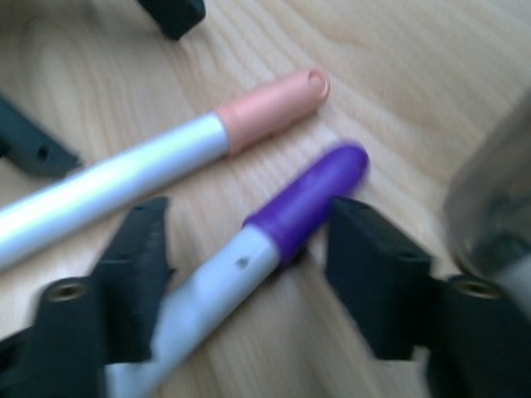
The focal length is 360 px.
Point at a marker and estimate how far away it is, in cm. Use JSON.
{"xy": [19, 229], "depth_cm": 9.7}
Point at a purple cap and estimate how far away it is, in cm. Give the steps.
Pixel: (291, 216)
Edge pixels: (272, 235), (361, 146)
Span in pixels = √((361 − 272)² + (235 − 146)²) = 126 px
True span ≈ 3.7 cm
Distance = focal length × true span ÷ span in pixels = 360 × 3.7 ÷ 126 = 10.6 cm
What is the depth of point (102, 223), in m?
0.115
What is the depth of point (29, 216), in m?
0.099
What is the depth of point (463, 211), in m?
0.103
